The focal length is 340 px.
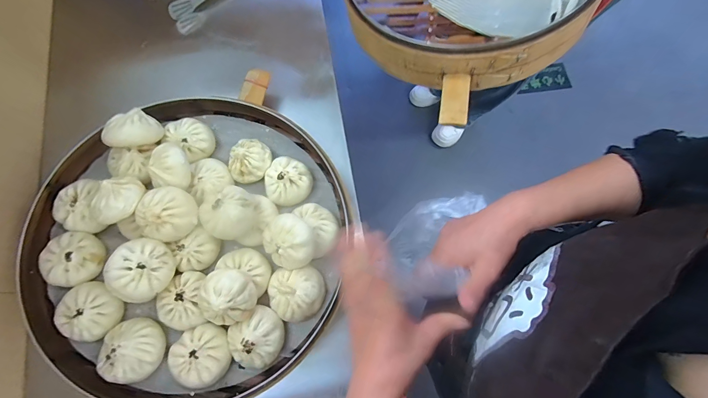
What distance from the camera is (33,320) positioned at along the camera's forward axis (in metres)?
0.49

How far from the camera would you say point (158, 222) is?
0.50 meters

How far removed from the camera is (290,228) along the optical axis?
509 millimetres

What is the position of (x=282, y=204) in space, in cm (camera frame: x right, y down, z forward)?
(-12.4, 0.9, 58.1)

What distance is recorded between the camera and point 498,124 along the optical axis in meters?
1.64

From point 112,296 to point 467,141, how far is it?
4.754 ft

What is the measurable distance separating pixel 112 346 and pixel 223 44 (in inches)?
24.69

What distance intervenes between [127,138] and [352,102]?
1153 millimetres

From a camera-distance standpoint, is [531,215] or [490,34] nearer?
[531,215]

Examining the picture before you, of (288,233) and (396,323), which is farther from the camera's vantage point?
(288,233)

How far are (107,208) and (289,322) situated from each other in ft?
1.07

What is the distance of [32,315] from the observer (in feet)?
1.61

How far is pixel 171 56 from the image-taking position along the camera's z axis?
0.76 meters

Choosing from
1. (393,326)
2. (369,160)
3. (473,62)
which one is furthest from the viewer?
(369,160)

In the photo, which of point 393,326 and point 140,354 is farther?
point 140,354

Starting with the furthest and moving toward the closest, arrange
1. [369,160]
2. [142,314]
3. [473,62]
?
[369,160] > [473,62] > [142,314]

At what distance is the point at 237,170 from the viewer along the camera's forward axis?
0.58m

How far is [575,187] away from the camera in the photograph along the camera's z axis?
366 mm

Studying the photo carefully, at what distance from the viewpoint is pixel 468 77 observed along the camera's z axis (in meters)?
0.62

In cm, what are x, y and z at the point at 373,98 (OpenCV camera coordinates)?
(9.3, -48.3, 160.8)

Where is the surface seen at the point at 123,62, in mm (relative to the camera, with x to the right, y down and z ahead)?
(-501, -296, 732)

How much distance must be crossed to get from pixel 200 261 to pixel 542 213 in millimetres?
492

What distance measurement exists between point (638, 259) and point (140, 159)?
66.9 centimetres
